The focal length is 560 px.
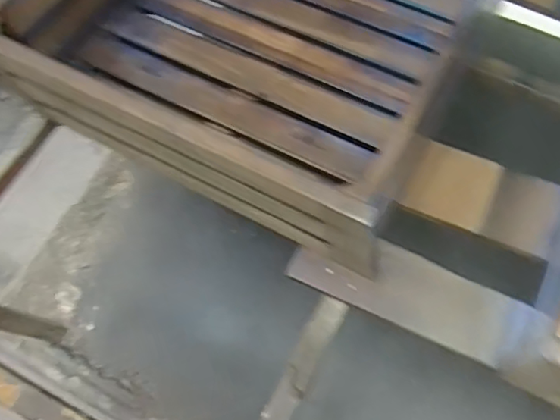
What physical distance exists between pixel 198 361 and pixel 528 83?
28.43 inches

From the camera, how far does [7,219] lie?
4.656ft

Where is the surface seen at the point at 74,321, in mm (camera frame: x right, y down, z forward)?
(-346, 186, 1052)

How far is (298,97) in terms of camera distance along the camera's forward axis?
2.412ft

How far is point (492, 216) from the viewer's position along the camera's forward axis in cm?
66.1

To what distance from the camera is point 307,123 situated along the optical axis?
0.719m

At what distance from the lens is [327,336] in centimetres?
67.3

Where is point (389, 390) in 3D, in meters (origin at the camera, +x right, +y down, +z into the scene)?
(0.177, 0.282, 0.903)

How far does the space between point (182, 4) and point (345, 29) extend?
23.9cm

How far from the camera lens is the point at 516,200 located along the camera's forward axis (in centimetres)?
65.6

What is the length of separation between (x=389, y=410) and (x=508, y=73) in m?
0.549

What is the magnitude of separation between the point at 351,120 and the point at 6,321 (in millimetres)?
576

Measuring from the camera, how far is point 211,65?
777mm

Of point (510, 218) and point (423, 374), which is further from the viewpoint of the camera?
point (423, 374)

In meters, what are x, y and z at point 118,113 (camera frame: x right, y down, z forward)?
(-0.172, -0.107, 0.630)

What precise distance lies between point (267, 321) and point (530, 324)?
1.765ft

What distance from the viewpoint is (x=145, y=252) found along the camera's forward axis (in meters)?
1.084

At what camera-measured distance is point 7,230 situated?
140.4 centimetres

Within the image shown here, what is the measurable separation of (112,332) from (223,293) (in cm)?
19.6

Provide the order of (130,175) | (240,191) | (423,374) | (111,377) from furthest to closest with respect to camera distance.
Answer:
1. (130,175)
2. (111,377)
3. (423,374)
4. (240,191)

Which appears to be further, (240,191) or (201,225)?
(201,225)

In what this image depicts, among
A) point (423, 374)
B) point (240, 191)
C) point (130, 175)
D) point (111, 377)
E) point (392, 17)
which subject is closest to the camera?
point (240, 191)

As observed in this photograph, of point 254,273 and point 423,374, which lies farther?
point 254,273
